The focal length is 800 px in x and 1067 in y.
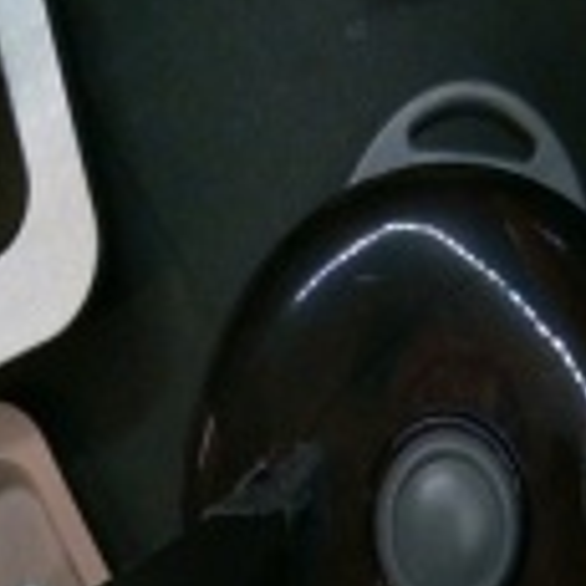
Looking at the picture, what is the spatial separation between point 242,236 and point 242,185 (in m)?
0.012

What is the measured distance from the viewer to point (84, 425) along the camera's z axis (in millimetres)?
240

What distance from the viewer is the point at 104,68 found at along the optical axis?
0.838ft

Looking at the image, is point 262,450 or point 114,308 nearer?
point 262,450

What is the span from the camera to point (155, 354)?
0.240 metres

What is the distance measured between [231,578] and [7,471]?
15.9cm

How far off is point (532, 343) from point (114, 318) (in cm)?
13.9

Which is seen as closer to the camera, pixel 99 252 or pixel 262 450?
pixel 262 450

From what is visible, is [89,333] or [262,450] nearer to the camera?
[262,450]

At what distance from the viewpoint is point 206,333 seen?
9.37 inches

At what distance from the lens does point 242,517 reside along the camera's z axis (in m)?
0.115

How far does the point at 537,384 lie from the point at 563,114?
108 mm

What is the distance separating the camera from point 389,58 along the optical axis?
241 millimetres

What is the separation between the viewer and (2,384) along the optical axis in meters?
0.247

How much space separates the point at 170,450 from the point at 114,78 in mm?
86

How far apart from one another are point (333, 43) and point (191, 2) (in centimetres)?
4.5

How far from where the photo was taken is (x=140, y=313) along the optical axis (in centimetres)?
24.2

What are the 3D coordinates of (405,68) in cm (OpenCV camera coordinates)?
(3.4, -5.0, 23.9)

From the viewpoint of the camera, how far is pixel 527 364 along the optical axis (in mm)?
141

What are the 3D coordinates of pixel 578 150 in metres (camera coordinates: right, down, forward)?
(0.083, -0.031, 0.227)

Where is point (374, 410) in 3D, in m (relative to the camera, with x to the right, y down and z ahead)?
(0.015, 0.016, 0.145)
